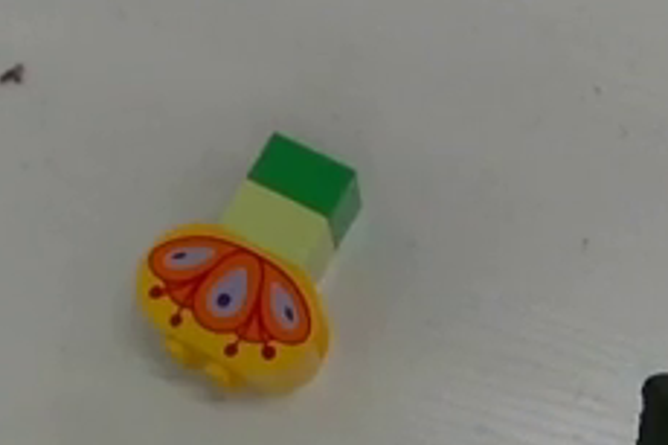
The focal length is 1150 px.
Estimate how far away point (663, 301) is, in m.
0.387
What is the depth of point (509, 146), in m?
0.410
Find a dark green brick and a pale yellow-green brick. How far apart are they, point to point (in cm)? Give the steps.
Dark green brick: at (297, 173), depth ≈ 38.0 cm
Pale yellow-green brick: at (259, 216), depth ≈ 37.5 cm
Difference across the image ≈ 1.9 cm
Depth difference = 38.0 - 37.5 = 0.5 cm
Straight-line distance = √(difference across the image² + depth difference²) = √(1.9² + 0.5²) = 2.0 cm
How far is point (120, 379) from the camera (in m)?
0.393
